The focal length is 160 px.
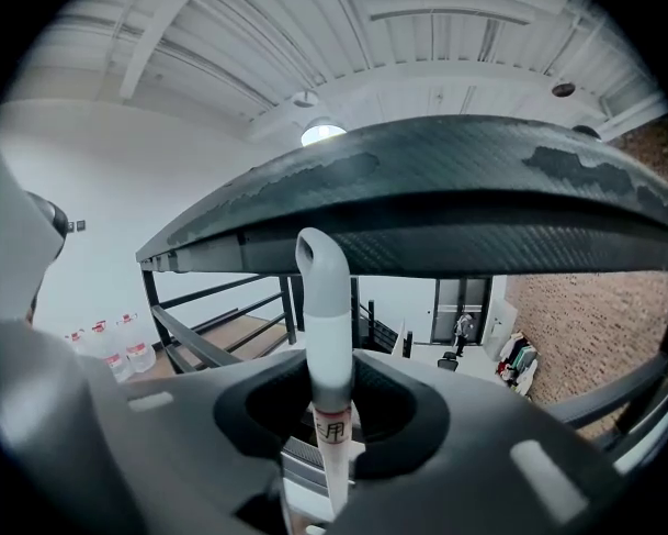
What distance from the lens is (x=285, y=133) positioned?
8.169 feet

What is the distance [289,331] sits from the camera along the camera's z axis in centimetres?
129.1

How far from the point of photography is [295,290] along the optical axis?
4.735ft

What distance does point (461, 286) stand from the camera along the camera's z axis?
4504mm

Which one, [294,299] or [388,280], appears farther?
[388,280]

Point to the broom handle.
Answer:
[325,304]

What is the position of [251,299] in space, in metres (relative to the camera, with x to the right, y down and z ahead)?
(-1.299, 0.500, 2.445)

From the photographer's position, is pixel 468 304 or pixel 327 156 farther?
pixel 468 304

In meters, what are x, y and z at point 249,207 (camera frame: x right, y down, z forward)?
(-0.051, -0.036, 0.091)

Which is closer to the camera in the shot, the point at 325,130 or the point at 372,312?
the point at 325,130

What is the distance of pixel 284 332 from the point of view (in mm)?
1493

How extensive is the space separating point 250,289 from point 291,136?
112.56 inches

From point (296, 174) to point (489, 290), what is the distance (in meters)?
6.521

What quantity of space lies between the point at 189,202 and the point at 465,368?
668.3 centimetres

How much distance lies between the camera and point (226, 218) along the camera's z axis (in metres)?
0.102

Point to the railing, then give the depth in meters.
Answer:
(285, 307), 1.262 meters

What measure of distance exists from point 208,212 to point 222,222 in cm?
2.3

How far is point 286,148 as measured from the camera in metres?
2.917

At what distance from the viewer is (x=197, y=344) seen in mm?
259
